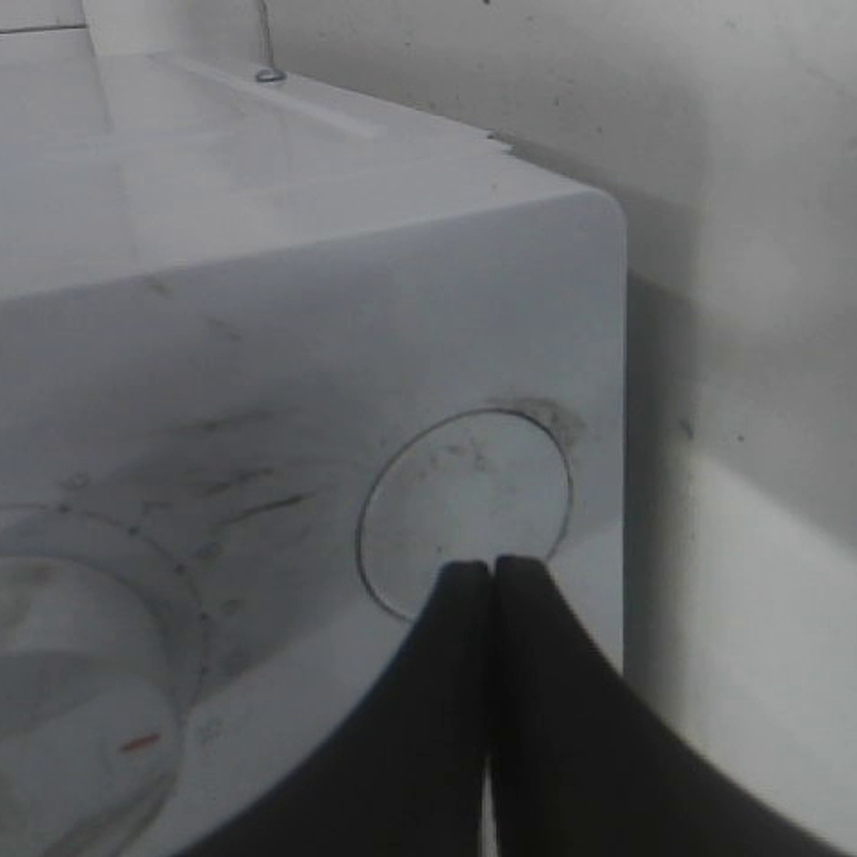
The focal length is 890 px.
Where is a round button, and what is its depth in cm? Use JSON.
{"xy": [477, 490], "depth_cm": 13.2}
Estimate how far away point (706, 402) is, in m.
0.151
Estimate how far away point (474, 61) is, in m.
0.198
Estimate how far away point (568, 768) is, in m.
0.071
